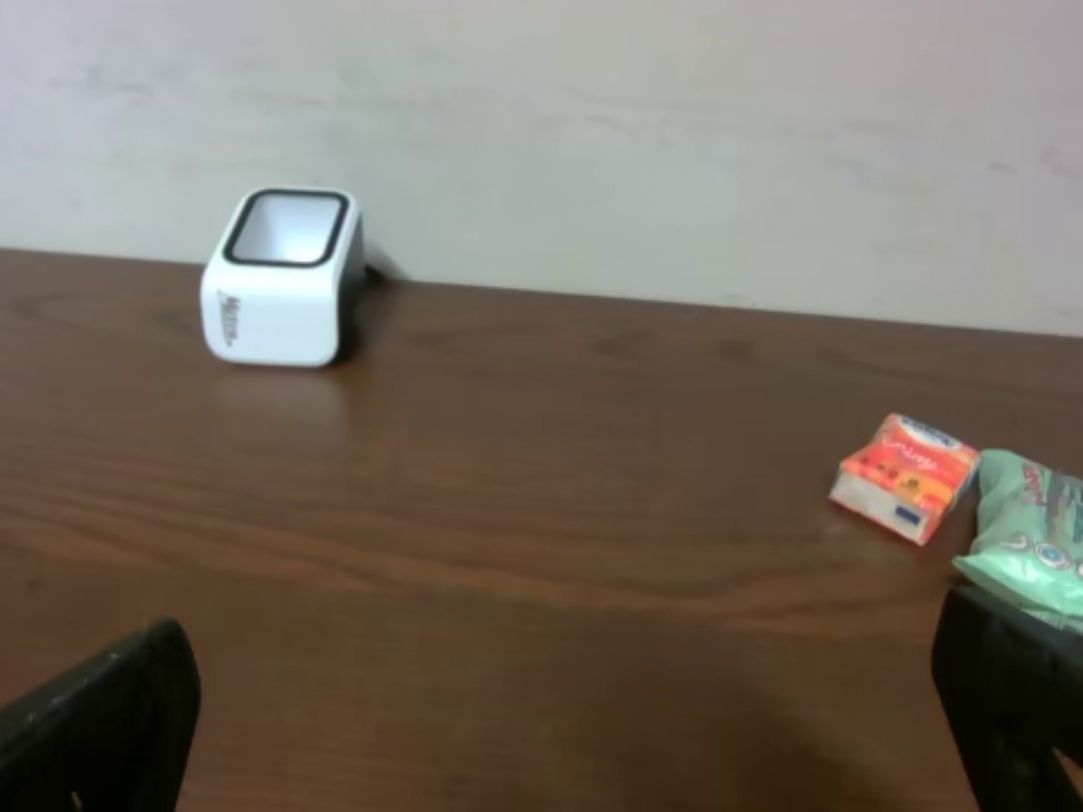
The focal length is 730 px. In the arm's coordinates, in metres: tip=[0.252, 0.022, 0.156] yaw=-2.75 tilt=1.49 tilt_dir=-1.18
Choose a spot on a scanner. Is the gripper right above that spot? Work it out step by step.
Scanner: at (283, 278)
Spot straight below the gripper: below the image
Offset right in the image ≈ -0.160 m
Offset up in the image ≈ 0.361 m
Image right, in the arm's axes = (cos(yaw), sin(yaw)) = (cos(-2.75), sin(-2.75)) = (-0.924, -0.382)
Image up, in the arm's axes = (-sin(yaw), cos(yaw)) = (0.382, -0.924)
Move = offset right × image right + offset up × image up = -0.160 × (-0.924, -0.382) + 0.361 × (0.382, -0.924) = (0.286, -0.272) m
New position = tip + move = (0.252, 0.022) + (0.286, -0.272) = (0.538, -0.250) m
Length of the move = √(0.286² + (-0.272)²) = 0.395 m
Lined up (within 0.02 m)? 0.395 ≥ 0.02, so no
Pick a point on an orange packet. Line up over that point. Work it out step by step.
Orange packet: at (910, 474)
Spot straight below the gripper: below the image
Offset right in the image ≈ 0.195 m
Offset up in the image ≈ 0.250 m
Image right, in the arm's axes = (cos(yaw), sin(yaw)) = (cos(-2.75), sin(-2.75)) = (-0.924, -0.382)
Image up, in the arm's axes = (-sin(yaw), cos(yaw)) = (0.382, -0.924)
Move = offset right × image right + offset up × image up = 0.195 × (-0.924, -0.382) + 0.250 × (0.382, -0.924) = (-0.085, -0.305) m
New position = tip + move = (0.252, 0.022) + (-0.085, -0.305) = (0.167, -0.283) m
Length of the move = √((-0.085)² + (-0.305)²) = 0.317 m
Lined up already (within 0.02 m)? 0.317 ≥ 0.02, so no
